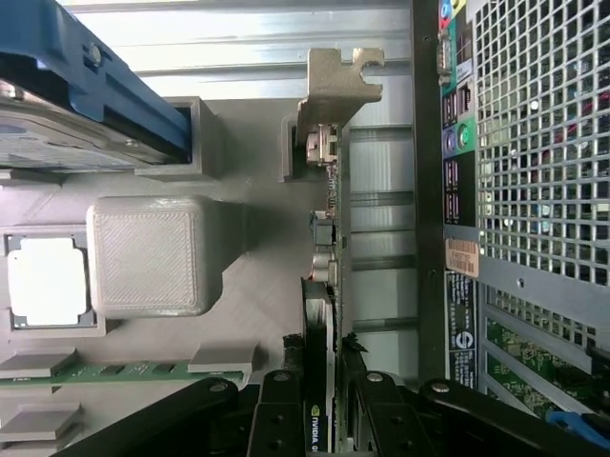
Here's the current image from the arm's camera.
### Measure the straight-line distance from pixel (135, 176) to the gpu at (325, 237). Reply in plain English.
Measured in 3D, the distance from pixel (135, 176) to the gpu at (325, 237) is 0.135 m.

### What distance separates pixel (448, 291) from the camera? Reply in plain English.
The camera is separated from pixel (448, 291) by 0.220 m.

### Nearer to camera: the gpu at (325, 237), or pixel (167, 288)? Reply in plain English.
Comparing how far the gpu at (325, 237) and pixel (167, 288) are from the camera, the nearer is pixel (167, 288).

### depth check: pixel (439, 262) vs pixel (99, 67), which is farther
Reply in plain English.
Between pixel (439, 262) and pixel (99, 67), the one lying at greater depth is pixel (439, 262).

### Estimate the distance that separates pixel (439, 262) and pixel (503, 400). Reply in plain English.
As the crow flies, pixel (439, 262) to pixel (503, 400) is 0.093 m.

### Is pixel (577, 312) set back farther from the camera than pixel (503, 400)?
nope

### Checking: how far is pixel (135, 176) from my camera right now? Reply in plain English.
Seen from the camera, pixel (135, 176) lies at a depth of 0.221 m.

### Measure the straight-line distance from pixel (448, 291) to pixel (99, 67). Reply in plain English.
The distance of pixel (448, 291) from pixel (99, 67) is about 0.201 m.

